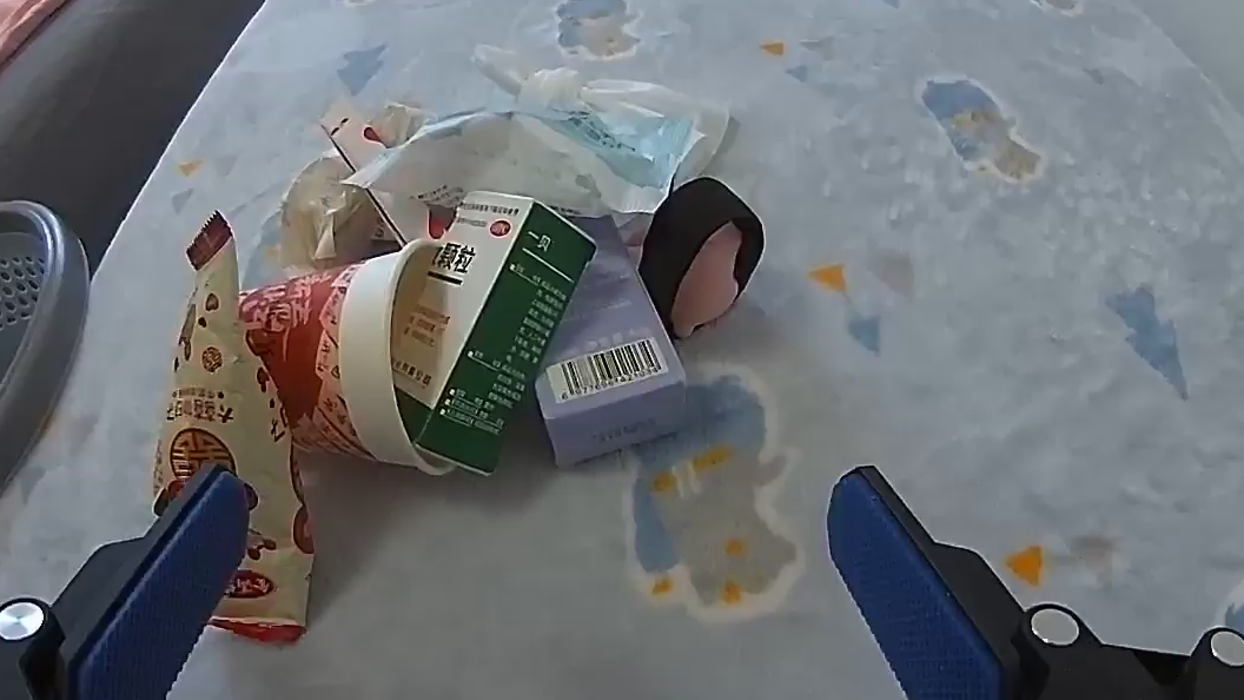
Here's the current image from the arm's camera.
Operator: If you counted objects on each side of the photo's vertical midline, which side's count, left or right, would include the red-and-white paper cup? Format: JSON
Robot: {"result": "left"}
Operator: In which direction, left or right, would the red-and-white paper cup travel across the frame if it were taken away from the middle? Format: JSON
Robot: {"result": "left"}
